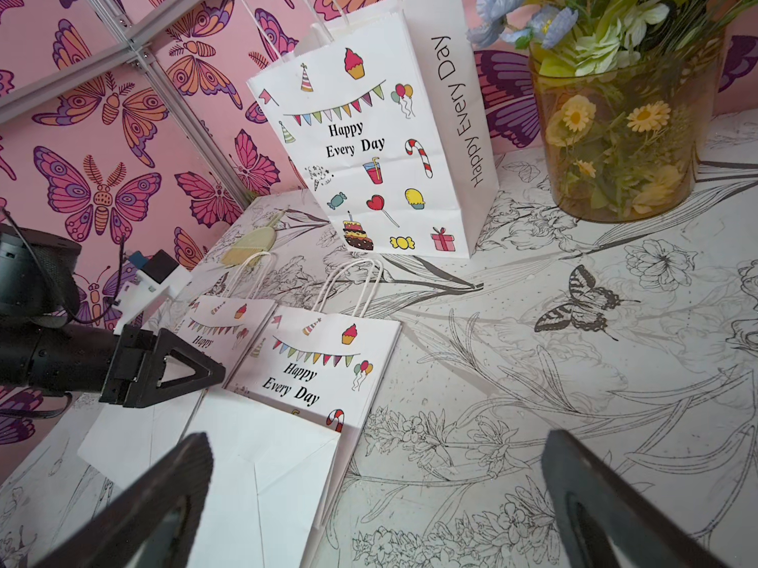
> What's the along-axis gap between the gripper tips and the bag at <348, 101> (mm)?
334 millimetres
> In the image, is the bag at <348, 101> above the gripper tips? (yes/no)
yes
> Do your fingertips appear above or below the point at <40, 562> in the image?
above
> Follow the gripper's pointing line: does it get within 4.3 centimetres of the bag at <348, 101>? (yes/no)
no
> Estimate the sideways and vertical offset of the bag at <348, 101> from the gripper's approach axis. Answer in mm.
left 32 millimetres / up 64 millimetres
